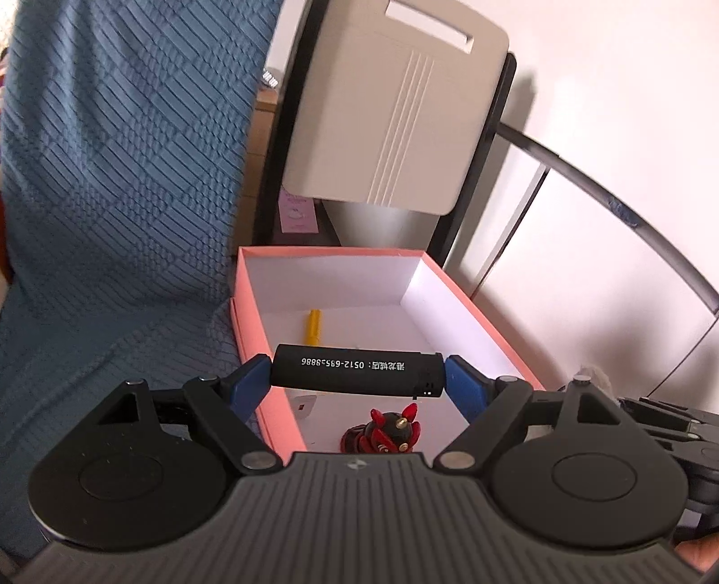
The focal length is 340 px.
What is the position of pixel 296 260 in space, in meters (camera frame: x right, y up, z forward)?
(-0.090, 0.030, 0.477)

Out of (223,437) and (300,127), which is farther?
(300,127)

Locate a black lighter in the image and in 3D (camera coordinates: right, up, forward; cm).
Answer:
(354, 370), at (-0.2, -3.5, 12.9)

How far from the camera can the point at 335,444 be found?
1.227 feet

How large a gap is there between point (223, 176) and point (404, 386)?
1.195 ft

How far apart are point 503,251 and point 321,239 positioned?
0.914 m

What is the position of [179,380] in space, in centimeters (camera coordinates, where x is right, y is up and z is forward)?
(-22.6, -12.4, 36.5)

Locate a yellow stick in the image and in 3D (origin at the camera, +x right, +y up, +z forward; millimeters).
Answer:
(313, 326), at (-68, -68, 497)

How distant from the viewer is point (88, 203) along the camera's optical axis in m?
0.325

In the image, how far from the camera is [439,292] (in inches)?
21.32

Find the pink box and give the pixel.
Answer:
(252, 314)

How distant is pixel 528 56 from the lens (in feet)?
1.533

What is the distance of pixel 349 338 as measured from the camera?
1.714ft

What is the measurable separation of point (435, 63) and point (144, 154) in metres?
0.405

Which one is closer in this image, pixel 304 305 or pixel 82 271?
pixel 82 271

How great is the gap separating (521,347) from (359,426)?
34.4 cm

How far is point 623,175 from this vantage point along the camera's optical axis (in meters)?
0.363

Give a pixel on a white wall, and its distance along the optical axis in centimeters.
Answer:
[606,134], 37.4 centimeters

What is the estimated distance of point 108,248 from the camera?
0.369 m

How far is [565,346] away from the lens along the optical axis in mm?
476

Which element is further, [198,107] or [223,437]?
[198,107]

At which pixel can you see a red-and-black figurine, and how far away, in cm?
[386, 431], 31.6 cm
